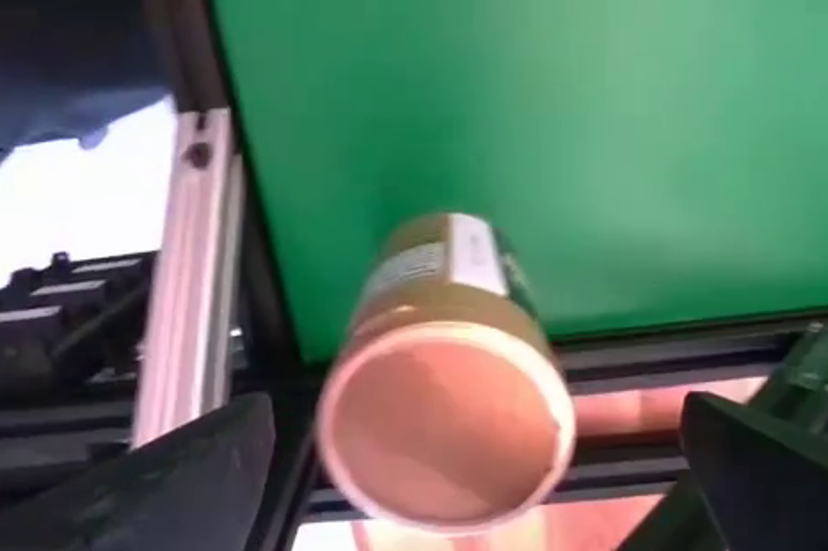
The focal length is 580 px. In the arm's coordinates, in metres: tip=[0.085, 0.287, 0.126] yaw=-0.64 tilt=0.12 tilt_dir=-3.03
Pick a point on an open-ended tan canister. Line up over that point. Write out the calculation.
Open-ended tan canister: at (439, 381)
Spot straight below the gripper: (489, 377)
Offset right in the image ≈ -0.010 m
Offset up in the image ≈ -0.002 m
Image right, in the arm's axes = (cos(yaw), sin(yaw)) = (cos(-0.64), sin(-0.64)) = (0.802, -0.597)
Image up, in the arm's axes = (-sin(yaw), cos(yaw)) = (0.597, 0.802)
Move = offset right * image right + offset up * image up = -0.010 * (0.802, -0.597) + (-0.002) * (0.597, 0.802) = (-0.009, 0.004) m
New position = tip + move = (0.085, 0.287) + (-0.009, 0.004) = (0.076, 0.291) m
Distance to move = sqrt((-0.009)^2 + 0.004^2) = 0.010 m
Lined up to begin with (within 0.02 m)? 0.010 < 0.02, so yes
